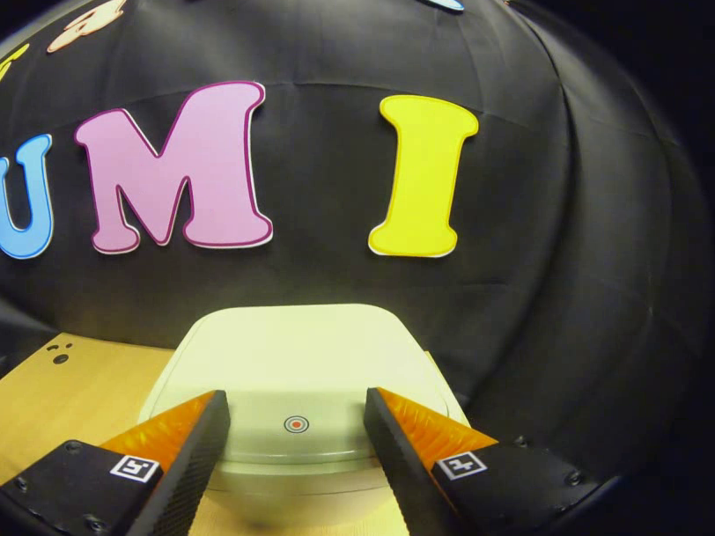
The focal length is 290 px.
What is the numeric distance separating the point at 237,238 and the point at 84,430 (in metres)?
0.54

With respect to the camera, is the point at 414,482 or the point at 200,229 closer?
the point at 414,482

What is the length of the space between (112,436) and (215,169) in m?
0.57

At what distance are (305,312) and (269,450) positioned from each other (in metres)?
0.17

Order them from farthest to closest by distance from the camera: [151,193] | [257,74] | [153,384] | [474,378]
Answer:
1. [474,378]
2. [153,384]
3. [151,193]
4. [257,74]

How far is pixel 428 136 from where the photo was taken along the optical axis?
37.9cm

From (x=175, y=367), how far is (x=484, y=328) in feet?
2.04

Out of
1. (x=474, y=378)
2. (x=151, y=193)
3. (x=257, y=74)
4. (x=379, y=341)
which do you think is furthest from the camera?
(x=474, y=378)

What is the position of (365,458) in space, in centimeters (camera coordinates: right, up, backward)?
(1.2, -12.0, -12.6)

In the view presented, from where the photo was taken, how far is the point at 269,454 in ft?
0.39

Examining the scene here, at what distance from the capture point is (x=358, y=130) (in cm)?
36.7

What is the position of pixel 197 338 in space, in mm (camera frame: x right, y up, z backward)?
(-140, -72, -215)

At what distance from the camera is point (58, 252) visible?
1.097 ft

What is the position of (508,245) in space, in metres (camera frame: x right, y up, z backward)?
(0.307, 0.052, -0.509)

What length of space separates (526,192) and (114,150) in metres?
0.73

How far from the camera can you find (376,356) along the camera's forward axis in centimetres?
21.1

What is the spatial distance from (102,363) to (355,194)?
0.74 meters

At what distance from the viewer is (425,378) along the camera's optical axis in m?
0.19

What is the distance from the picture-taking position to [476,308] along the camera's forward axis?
1.869ft

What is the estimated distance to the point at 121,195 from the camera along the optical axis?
0.33 m

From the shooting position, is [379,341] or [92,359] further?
[92,359]

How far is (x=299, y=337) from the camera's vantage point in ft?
0.76

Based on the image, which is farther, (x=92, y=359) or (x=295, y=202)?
(x=92, y=359)
